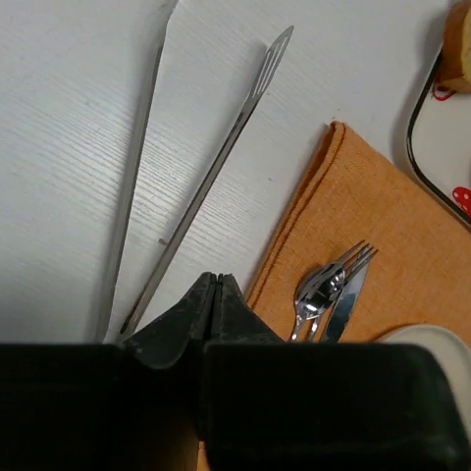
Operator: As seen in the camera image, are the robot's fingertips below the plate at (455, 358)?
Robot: No
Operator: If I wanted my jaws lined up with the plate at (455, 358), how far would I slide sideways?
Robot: 24 centimetres right
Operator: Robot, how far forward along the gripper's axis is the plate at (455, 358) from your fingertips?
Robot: Approx. 7 centimetres
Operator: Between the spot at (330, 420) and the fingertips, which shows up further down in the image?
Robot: The spot at (330, 420)
